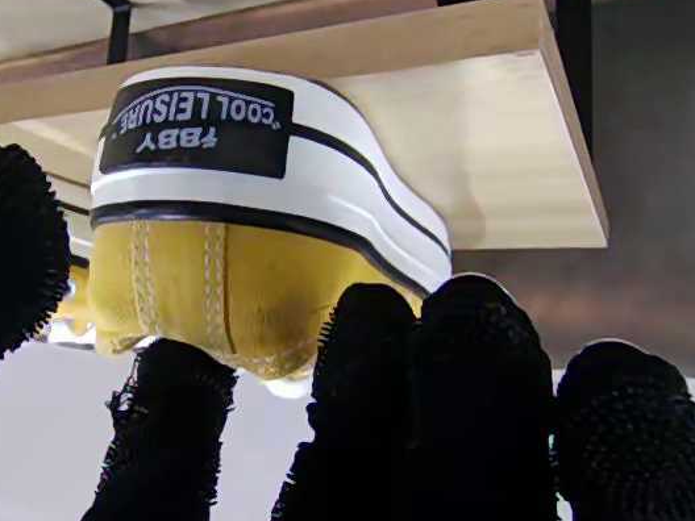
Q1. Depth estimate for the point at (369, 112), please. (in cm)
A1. About 16.4 cm from the camera.

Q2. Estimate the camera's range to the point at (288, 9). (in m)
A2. Approximately 0.432 m.

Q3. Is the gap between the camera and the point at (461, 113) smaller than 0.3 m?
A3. yes

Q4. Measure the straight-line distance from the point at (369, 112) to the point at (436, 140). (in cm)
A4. I get 2.6 cm.

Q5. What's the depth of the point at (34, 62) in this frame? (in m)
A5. 0.519 m.

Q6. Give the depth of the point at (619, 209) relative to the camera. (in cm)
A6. 34.0 cm.

